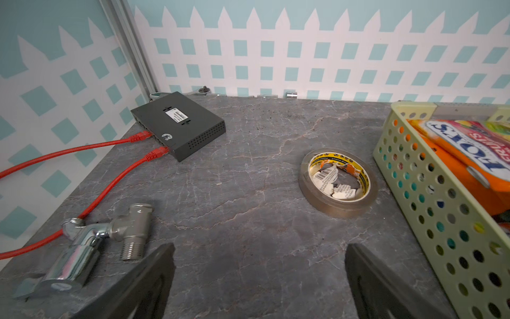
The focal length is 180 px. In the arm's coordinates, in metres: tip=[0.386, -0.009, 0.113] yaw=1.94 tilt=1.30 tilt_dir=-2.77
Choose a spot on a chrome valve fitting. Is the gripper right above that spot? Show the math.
Chrome valve fitting: at (91, 242)
Where the gripper would land: (258, 300)
Gap right in the image ≈ -0.170 m
Gap up in the image ≈ 0.040 m
Image right, in the arm's axes = (cos(yaw), sin(yaw)) = (cos(1.94), sin(1.94)) = (-0.361, 0.933)
Image up, in the arm's axes = (-sin(yaw), cos(yaw)) = (-0.933, -0.361)
Move = gap right × image right + gap up × image up = -0.170 × (-0.361, 0.933) + 0.040 × (-0.933, -0.361) = (0.024, -0.173) m
New position = tip + move = (0.386, -0.009) + (0.024, -0.173) = (0.410, -0.182) m
Distance to move = √(0.024² + (-0.173)²) = 0.175 m
Lined up (within 0.02 m)? 0.175 ≥ 0.02, so no
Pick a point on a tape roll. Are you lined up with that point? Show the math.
Tape roll: at (338, 182)
Where the gripper would land: (258, 300)
Gap right in the image ≈ 0.116 m
Gap up in the image ≈ 0.127 m
Image right, in the arm's axes = (cos(yaw), sin(yaw)) = (cos(1.94), sin(1.94)) = (-0.361, 0.933)
Image up, in the arm's axes = (-sin(yaw), cos(yaw)) = (-0.933, -0.361)
Move = gap right × image right + gap up × image up = 0.116 × (-0.361, 0.933) + 0.127 × (-0.933, -0.361) = (-0.160, 0.062) m
New position = tip + move = (0.386, -0.009) + (-0.160, 0.062) = (0.226, 0.053) m
Distance to move = √((-0.160)² + 0.062²) = 0.172 m
Lined up (within 0.02 m)? 0.172 ≥ 0.02, so no
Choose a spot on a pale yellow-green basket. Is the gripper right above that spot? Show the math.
Pale yellow-green basket: at (430, 210)
Where the gripper would land: (258, 300)
Gap right in the image ≈ 0.180 m
Gap up in the image ≈ 0.064 m
Image right, in the arm's axes = (cos(yaw), sin(yaw)) = (cos(1.94), sin(1.94)) = (-0.361, 0.933)
Image up, in the arm's axes = (-sin(yaw), cos(yaw)) = (-0.933, -0.361)
Move = gap right × image right + gap up × image up = 0.180 × (-0.361, 0.933) + 0.064 × (-0.933, -0.361) = (-0.125, 0.145) m
New position = tip + move = (0.386, -0.009) + (-0.125, 0.145) = (0.261, 0.136) m
Distance to move = √((-0.125)² + 0.145²) = 0.191 m
Lined up (within 0.02 m)? 0.191 ≥ 0.02, so no
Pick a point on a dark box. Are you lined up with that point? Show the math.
Dark box: at (179, 124)
Where the gripper would land: (258, 300)
Gap right in the image ≈ -0.135 m
Gap up in the image ≈ 0.224 m
Image right, in the arm's axes = (cos(yaw), sin(yaw)) = (cos(1.94), sin(1.94)) = (-0.361, 0.933)
Image up, in the arm's axes = (-sin(yaw), cos(yaw)) = (-0.933, -0.361)
Move = gap right × image right + gap up × image up = -0.135 × (-0.361, 0.933) + 0.224 × (-0.933, -0.361) = (-0.160, -0.207) m
New position = tip + move = (0.386, -0.009) + (-0.160, -0.207) = (0.226, -0.216) m
Distance to move = √((-0.160)² + (-0.207)²) = 0.262 m
Lined up (within 0.02 m)? 0.262 ≥ 0.02, so no
